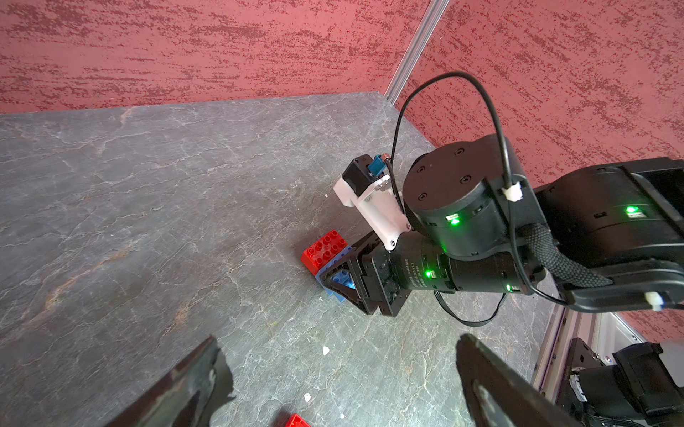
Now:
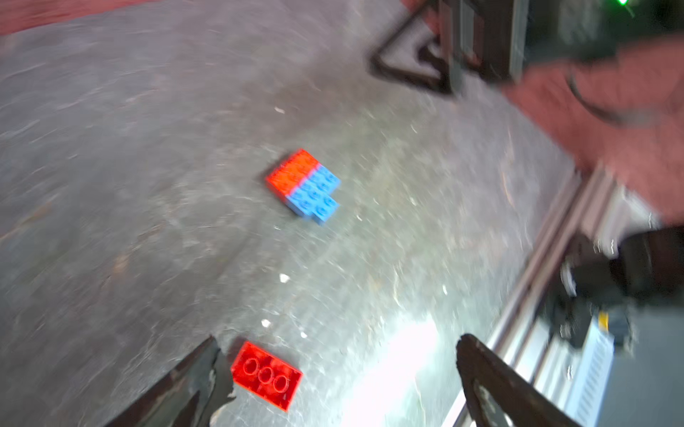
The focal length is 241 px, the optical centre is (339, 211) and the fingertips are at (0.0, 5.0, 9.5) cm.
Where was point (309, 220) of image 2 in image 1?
[347, 296]
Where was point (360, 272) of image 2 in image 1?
[393, 354]
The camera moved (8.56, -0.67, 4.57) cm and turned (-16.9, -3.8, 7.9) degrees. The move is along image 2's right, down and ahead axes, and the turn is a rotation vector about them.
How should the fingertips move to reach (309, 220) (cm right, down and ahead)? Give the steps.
Same point in image 1: (347, 296)
Lens distortion: small
With the camera's turn undone = (347, 296) rotated by (16.9, 3.8, -7.9) degrees = (369, 219)
Disparity in x = 369 - 309 = 60 px
Pixels from centre = 369 - 339 = 30 px
Depth = (focal length × move right - pixels from centre × move ahead) / disparity = (241 × 8.56 - 30 × 4.57) / 60 = (2062.96 - 137.1) / 60 = 1925.86 / 60 = 32.1 cm
Right of the camera = (x - centre x) × depth / focal length = (309 - 339) × 32.1 / 241 = -4.0 cm
Down from the camera = (y - centre y) × depth / focal length = (220 - 211) × 32.1 / 241 = 1.2 cm
From the fingertips = (right, down, depth) - fingertips = (-4.0, 1.2, 32.1) - (0.0, 5.0, 9.5) = (-4.0, -3.8, 22.6) cm
Would the fingertips close on that exact spot? no
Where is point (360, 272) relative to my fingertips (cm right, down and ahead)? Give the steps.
Same point in image 1: (393, 354)
Lens distortion: small
With the camera's turn undone = (393, 354) rotated by (16.9, 3.8, -7.9) degrees = (416, 263)
Disparity in x = 416 - 360 = 56 px
Pixels from centre = 416 - 339 = 77 px
Depth = (focal length × move right - pixels from centre × move ahead) / disparity = (241 × 8.56 - 77 × 4.57) / 56 = (2062.96 - 351.89) / 56 = 1711.07 / 56 = 30.6 cm
Right of the camera ≈ 2.7 cm
Down from the camera ≈ 7.3 cm
From the fingertips = (right, down, depth) - fingertips = (2.7, 7.3, 30.6) - (0.0, 5.0, 9.5) = (2.7, 2.3, 21.1) cm
Would the fingertips close on that exact spot? no
